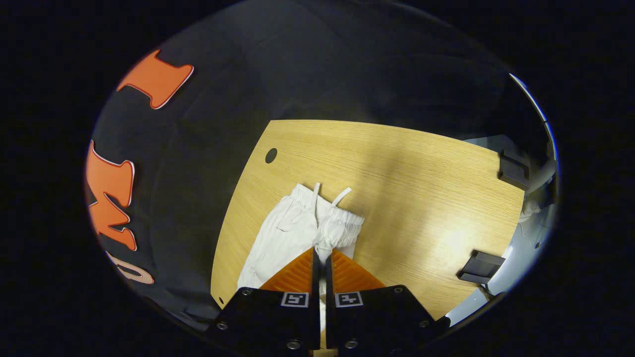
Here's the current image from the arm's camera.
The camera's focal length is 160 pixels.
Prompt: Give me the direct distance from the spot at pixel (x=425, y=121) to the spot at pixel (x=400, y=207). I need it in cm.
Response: 65.9

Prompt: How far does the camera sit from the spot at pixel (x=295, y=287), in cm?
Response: 7.2

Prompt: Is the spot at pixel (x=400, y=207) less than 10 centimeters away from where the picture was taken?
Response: No.

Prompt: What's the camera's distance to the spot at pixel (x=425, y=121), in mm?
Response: 585

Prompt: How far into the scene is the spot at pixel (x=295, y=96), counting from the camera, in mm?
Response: 491

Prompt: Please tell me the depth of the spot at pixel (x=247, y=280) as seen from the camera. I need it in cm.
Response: 33.6

